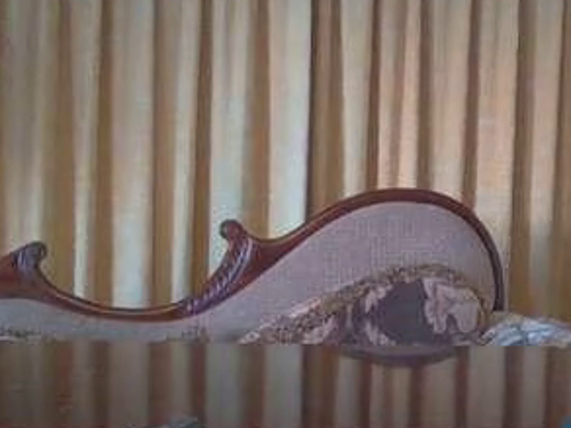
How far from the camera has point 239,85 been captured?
278.6 centimetres

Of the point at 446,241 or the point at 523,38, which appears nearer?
the point at 446,241

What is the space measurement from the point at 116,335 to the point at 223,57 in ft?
3.691

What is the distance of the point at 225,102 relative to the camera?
9.148 ft

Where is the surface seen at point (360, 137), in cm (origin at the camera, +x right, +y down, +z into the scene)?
(28.2, -28.0, 282.7)

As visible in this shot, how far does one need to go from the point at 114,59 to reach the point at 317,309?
1301mm

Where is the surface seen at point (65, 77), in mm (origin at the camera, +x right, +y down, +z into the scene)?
(-764, -477, 2775)

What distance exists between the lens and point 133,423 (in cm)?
65.7

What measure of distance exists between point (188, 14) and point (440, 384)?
2.234 meters

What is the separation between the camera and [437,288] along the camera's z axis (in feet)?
6.526

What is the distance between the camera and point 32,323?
2.146 metres

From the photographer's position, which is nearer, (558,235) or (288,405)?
(288,405)

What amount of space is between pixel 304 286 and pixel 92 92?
112.9 cm

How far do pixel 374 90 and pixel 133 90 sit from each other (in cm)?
86.5

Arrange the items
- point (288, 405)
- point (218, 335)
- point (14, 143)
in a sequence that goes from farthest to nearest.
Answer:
1. point (14, 143)
2. point (218, 335)
3. point (288, 405)

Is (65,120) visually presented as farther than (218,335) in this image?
Yes

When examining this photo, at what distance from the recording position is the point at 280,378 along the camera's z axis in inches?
32.46

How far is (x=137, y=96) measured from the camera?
278.0 centimetres

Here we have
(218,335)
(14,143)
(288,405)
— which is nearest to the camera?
(288,405)

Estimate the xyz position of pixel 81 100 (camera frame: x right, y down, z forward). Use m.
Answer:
(-0.711, -0.396, 2.775)

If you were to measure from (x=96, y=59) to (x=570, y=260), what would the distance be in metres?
1.892

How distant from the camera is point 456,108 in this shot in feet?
9.363

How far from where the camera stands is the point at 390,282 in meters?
2.001
